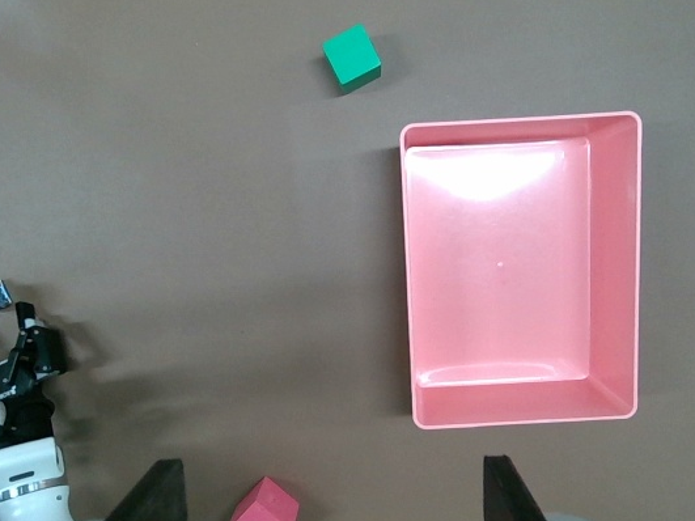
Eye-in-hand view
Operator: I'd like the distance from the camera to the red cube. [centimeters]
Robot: 60.0
